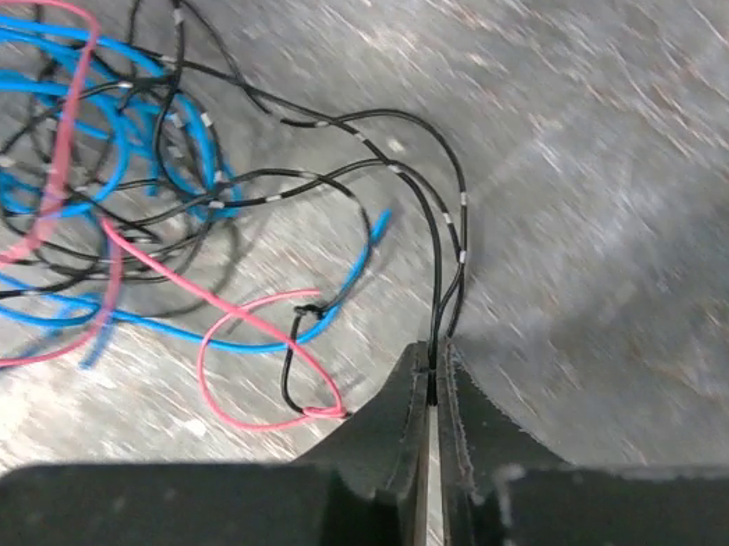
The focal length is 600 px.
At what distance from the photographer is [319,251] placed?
0.516ft

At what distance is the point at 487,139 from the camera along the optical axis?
0.463ft

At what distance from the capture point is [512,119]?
13.9 centimetres

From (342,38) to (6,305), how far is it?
124 millimetres

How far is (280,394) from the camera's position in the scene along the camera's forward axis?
16.8 centimetres

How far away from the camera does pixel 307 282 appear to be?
16.0cm

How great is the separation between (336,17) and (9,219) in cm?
10.8

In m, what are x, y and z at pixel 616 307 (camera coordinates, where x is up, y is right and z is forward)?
(-0.008, 0.061, 0.139)

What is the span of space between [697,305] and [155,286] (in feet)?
0.461

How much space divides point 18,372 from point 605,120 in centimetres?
17.8

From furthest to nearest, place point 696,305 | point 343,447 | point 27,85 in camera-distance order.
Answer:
point 27,85, point 696,305, point 343,447

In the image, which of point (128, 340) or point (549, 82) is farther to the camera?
point (128, 340)

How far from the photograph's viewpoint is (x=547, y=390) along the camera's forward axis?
0.147 m

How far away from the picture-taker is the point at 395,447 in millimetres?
83

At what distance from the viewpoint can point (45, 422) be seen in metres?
0.190

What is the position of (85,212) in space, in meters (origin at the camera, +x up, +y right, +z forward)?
(0.016, -0.074, 0.172)

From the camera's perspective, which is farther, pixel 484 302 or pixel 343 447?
pixel 484 302

